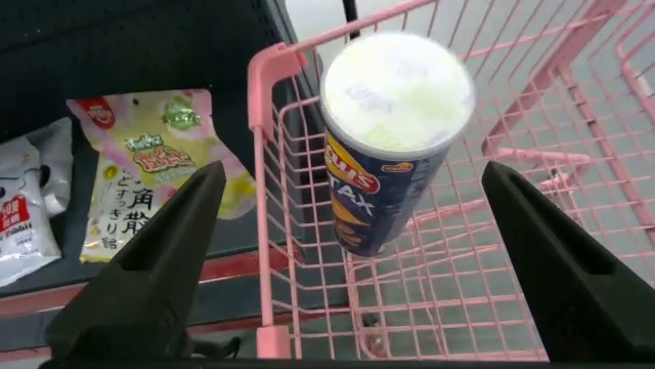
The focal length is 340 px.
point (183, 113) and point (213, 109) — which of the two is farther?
point (213, 109)

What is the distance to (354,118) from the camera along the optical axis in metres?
0.143

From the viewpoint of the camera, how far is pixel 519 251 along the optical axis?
0.331 ft

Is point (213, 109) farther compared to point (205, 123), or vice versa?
point (213, 109)

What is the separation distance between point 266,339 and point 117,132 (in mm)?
301

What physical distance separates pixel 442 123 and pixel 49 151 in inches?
26.17

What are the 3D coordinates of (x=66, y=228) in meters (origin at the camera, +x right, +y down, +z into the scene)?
(-0.416, 0.064, 0.537)

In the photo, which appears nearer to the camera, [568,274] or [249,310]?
[568,274]

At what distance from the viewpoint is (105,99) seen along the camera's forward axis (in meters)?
0.349

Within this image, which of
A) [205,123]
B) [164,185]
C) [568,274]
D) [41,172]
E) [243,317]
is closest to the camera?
[568,274]

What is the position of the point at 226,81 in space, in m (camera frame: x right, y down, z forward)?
(-0.165, -0.177, 0.558)

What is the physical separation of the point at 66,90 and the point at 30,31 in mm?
109

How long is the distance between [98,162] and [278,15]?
0.369m

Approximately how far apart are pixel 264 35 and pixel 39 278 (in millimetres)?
500

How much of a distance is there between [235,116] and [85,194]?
28.1 centimetres

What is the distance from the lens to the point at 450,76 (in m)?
0.144

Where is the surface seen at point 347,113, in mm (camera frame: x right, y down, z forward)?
(9, -32, 144)

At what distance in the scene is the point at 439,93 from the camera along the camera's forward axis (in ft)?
0.464

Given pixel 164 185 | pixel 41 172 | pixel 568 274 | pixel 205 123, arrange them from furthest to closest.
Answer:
pixel 41 172 > pixel 164 185 > pixel 205 123 > pixel 568 274

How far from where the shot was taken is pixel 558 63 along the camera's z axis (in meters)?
0.414

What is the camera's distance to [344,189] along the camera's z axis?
19.7 centimetres

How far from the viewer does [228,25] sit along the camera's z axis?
470mm

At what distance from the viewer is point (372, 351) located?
0.751 m
